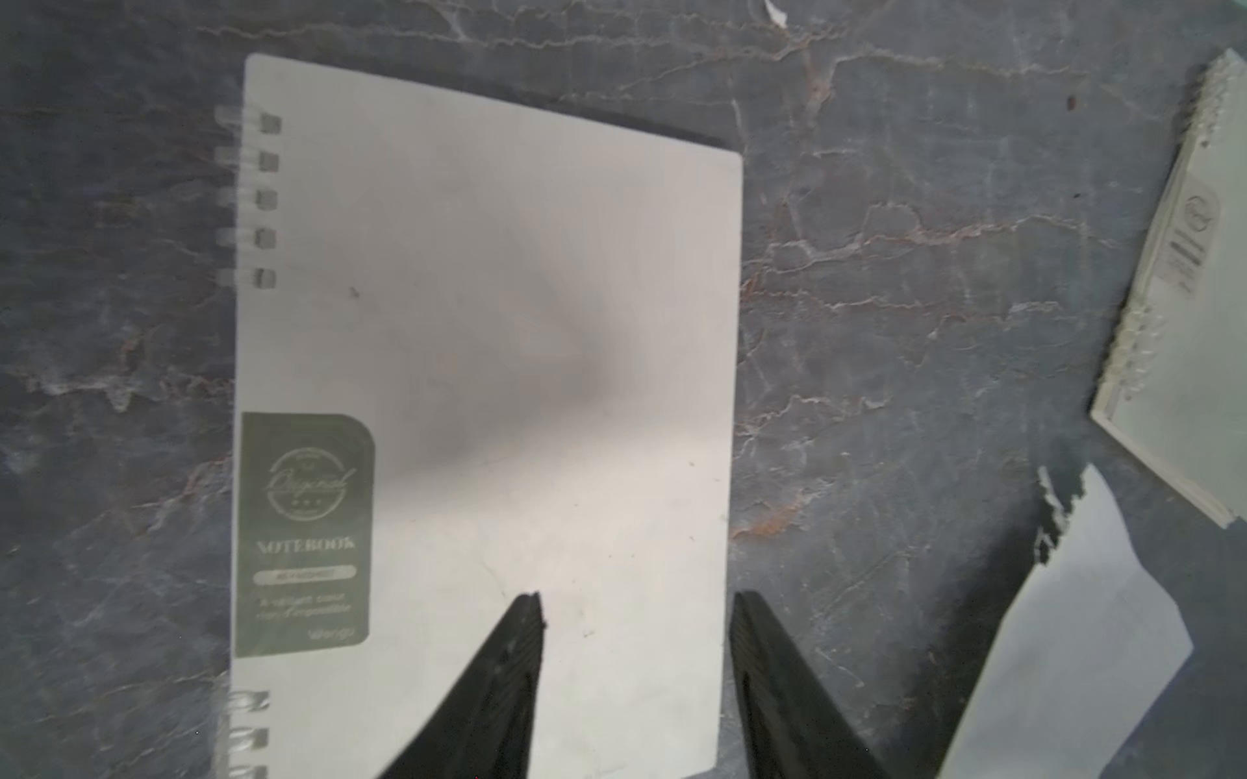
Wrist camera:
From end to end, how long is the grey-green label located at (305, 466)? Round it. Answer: 0.07 meters
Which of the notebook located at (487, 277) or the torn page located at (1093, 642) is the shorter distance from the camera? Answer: the notebook
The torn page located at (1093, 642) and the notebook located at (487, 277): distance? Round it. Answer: 0.35 meters
